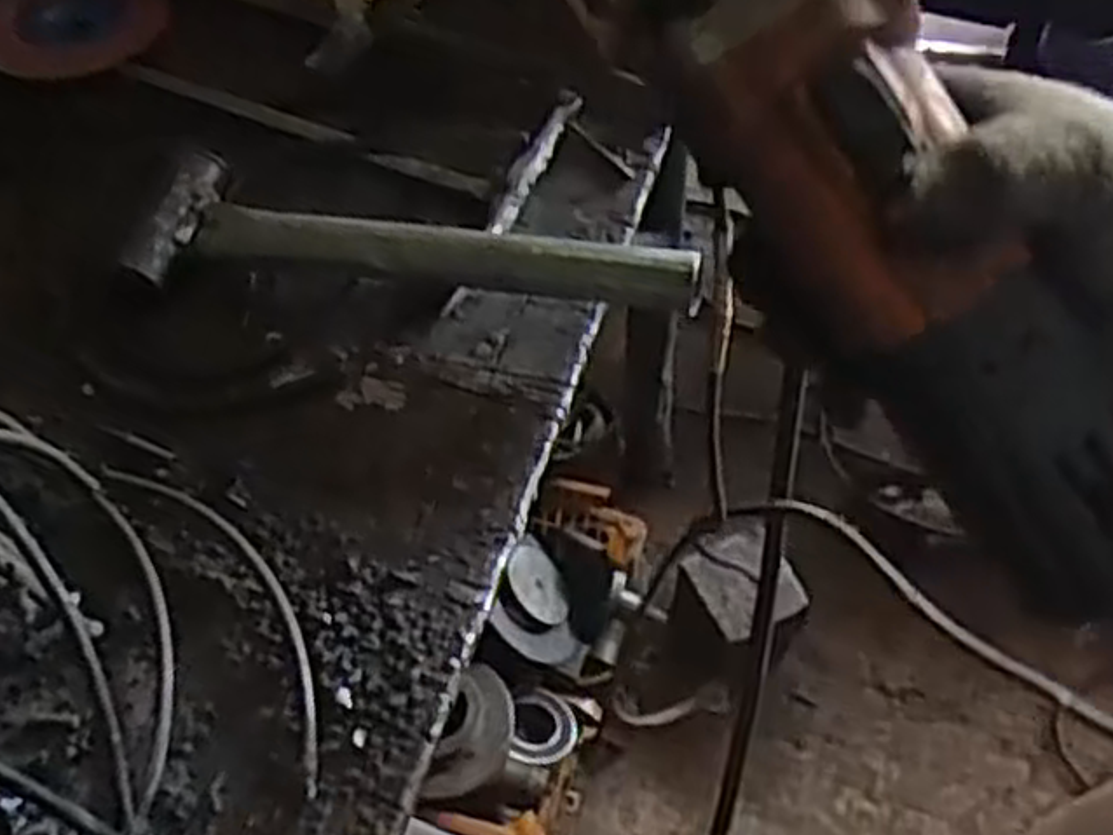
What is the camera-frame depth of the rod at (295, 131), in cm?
55.6
